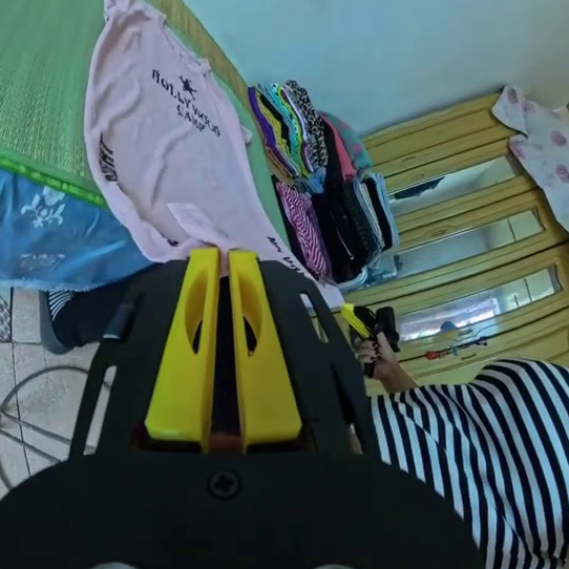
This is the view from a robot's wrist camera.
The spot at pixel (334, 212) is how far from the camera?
1.587 meters
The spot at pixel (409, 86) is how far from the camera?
1.642 meters
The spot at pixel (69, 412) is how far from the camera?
0.774 meters
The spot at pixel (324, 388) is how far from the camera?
0.076 meters
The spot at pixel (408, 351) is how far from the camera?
1.880 meters
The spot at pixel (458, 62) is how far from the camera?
1.443 meters
